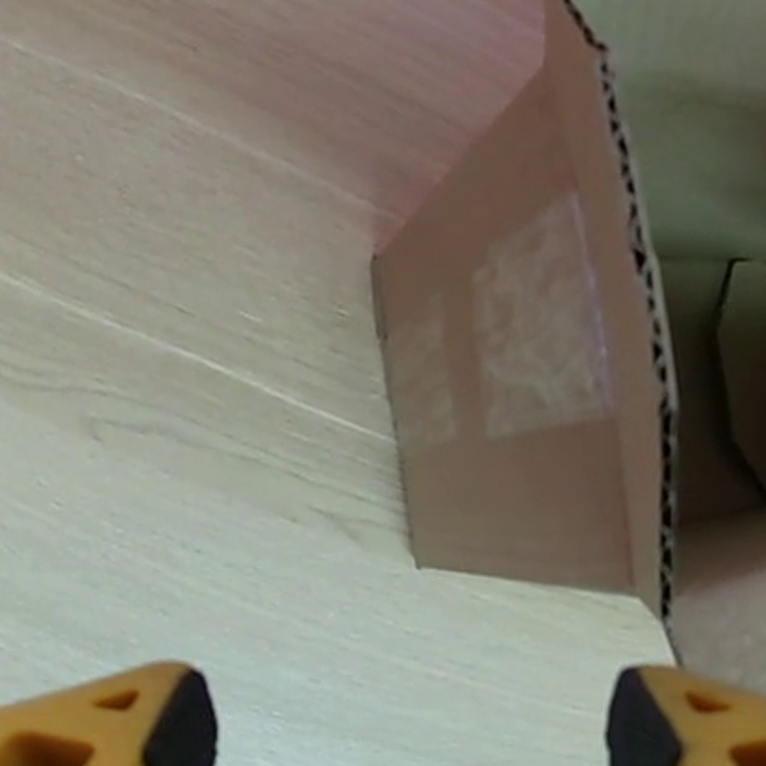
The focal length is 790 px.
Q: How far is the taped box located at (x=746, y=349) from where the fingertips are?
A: ~336 mm
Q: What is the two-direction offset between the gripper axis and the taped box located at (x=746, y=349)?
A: 177 mm right, 104 mm down
